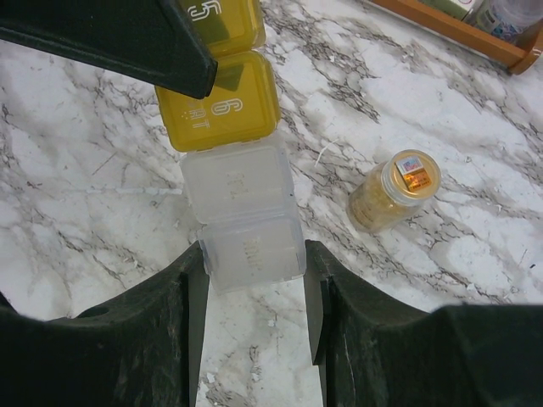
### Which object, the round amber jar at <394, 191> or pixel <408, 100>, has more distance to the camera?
Pixel <408, 100>.

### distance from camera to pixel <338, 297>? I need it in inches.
3.3 in.

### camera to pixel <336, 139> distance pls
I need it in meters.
0.348 m.

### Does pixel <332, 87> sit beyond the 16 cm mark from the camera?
Yep.

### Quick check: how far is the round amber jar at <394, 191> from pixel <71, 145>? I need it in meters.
0.304 m.

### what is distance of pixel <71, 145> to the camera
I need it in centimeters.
32.7 cm.

